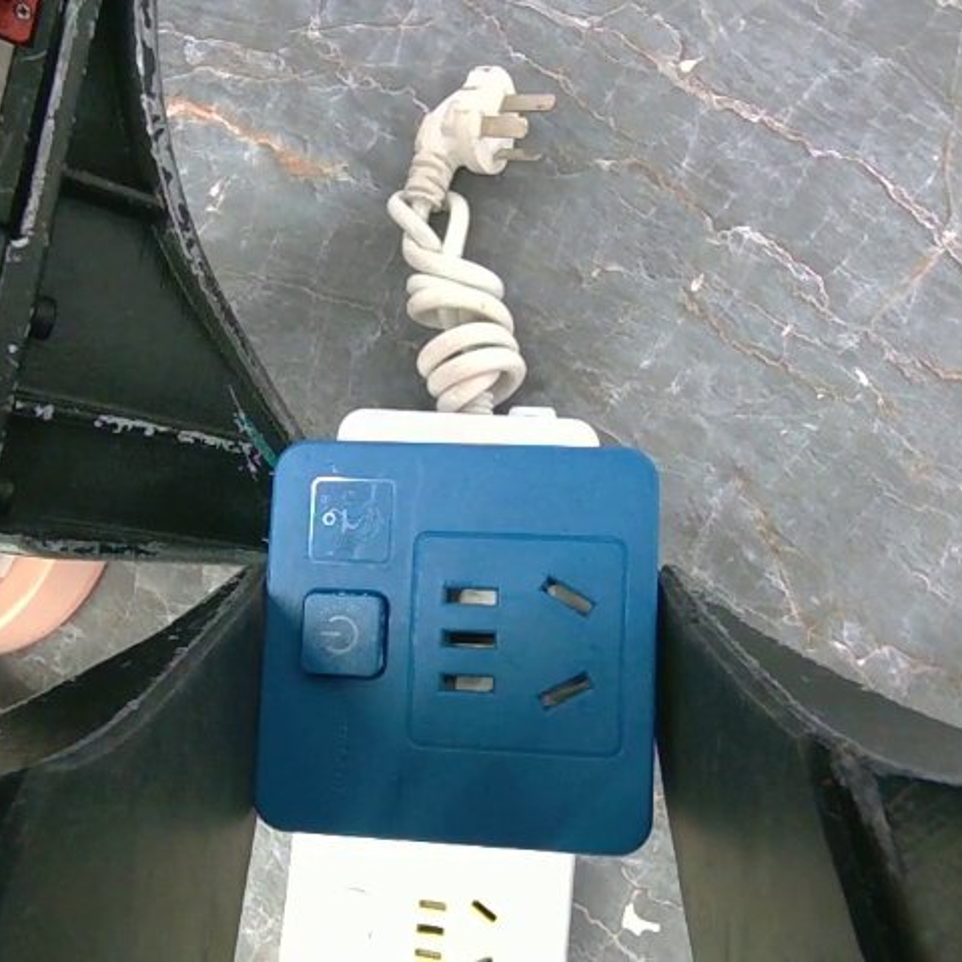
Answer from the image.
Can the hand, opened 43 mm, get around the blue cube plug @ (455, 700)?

No.

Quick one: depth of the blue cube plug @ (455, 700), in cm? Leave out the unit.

12.6

